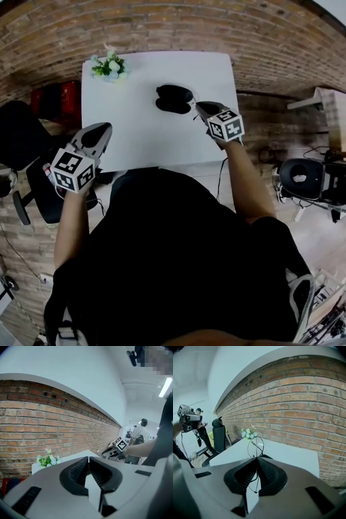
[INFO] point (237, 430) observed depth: 1.006 m
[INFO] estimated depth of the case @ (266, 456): 0.329 m
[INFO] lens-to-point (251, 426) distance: 0.662 m
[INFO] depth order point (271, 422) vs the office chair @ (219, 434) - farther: The office chair @ (219, 434)
